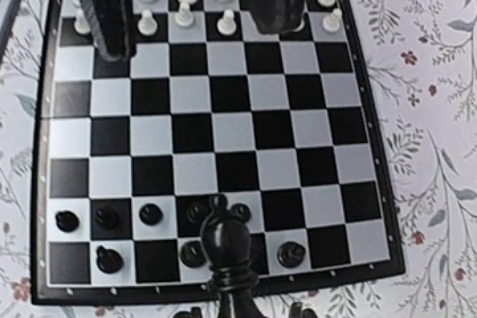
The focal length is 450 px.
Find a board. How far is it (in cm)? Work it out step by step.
Pixel: (253, 117)
Edges: (36, 144), (379, 129)
Size in pixels = √((379 − 36)² + (144 − 129)²) = 343 px
True size ≈ 27.6 cm
Distance from the camera = focal length × true size ÷ size in pixels = 450 × 27.6 ÷ 343 = 36.2 cm
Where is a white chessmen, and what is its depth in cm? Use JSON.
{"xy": [227, 27], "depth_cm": 38.1}
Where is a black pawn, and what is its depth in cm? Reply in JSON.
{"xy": [109, 260], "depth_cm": 28.7}
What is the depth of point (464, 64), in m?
0.428
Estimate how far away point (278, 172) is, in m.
0.339
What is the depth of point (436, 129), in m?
0.392
